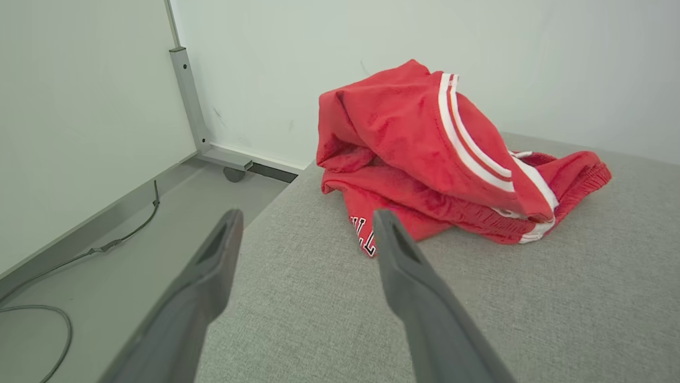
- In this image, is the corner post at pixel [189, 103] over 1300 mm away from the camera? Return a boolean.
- False
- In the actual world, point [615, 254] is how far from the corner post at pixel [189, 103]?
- About 898 mm.
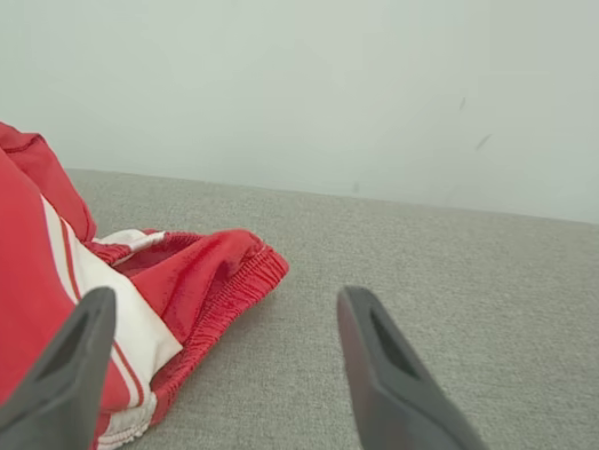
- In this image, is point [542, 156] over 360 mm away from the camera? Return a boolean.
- True
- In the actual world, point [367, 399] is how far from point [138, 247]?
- About 211 mm.
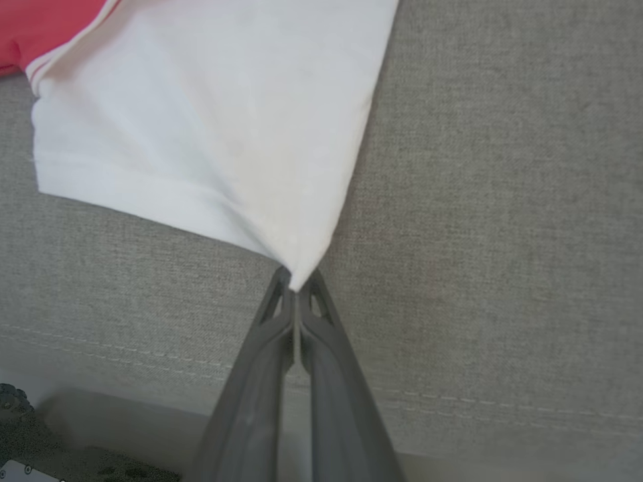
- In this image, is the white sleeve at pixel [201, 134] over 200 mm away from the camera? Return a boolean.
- False
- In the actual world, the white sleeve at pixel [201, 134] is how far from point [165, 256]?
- About 47 mm.
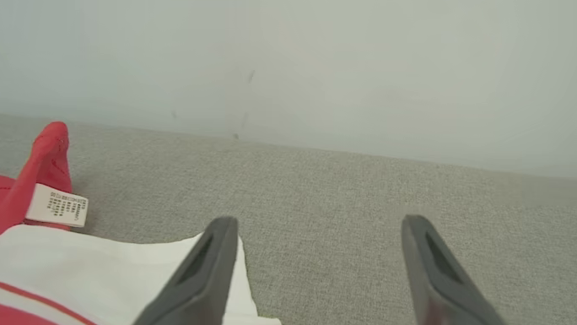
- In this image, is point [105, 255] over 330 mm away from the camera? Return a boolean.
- False
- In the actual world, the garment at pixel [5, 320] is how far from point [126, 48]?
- About 465 mm.
